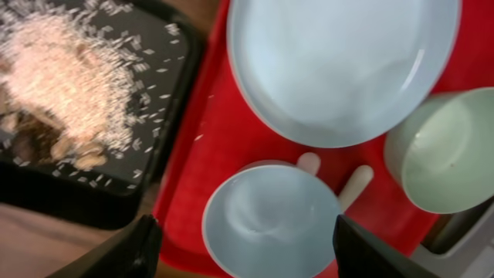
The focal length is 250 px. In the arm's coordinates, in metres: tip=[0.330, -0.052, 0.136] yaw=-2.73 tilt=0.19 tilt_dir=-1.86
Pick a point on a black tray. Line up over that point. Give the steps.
Black tray: at (98, 204)
Going straight down, the gripper lands at: (227, 128)
Error right in the image ≈ -0.121 m
Error up in the image ≈ -0.067 m
Image right, in the arm's axes = (cos(yaw), sin(yaw)) = (cos(-2.73), sin(-2.73)) = (-0.916, -0.400)
Image up, in the arm's axes = (-sin(yaw), cos(yaw)) = (0.400, -0.916)
Move = error right × image right + error up × image up = -0.121 × (-0.916, -0.400) + (-0.067) × (0.400, -0.916) = (0.084, 0.110) m
Goal = tip + move = (0.330, -0.052) + (0.084, 0.110) = (0.414, 0.058) m
Distance to move = √(0.084² + 0.110²) = 0.138 m
Already lined up (within 0.02 m)? 0.138 ≥ 0.02, so no
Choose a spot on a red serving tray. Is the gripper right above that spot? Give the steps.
Red serving tray: at (225, 140)
Going straight down, the gripper lands at: (227, 128)
Error right in the image ≈ -0.002 m
Error up in the image ≈ -0.011 m
Image right, in the arm's axes = (cos(yaw), sin(yaw)) = (cos(-2.73), sin(-2.73)) = (-0.916, -0.400)
Image up, in the arm's axes = (-sin(yaw), cos(yaw)) = (0.400, -0.916)
Move = error right × image right + error up × image up = -0.002 × (-0.916, -0.400) + (-0.011) × (0.400, -0.916) = (-0.003, 0.011) m
Goal = tip + move = (0.330, -0.052) + (-0.003, 0.011) = (0.327, -0.041) m
Distance to move = √((-0.003)² + 0.011²) = 0.011 m
Lined up (within 0.02 m)? 0.011 < 0.02, so yes
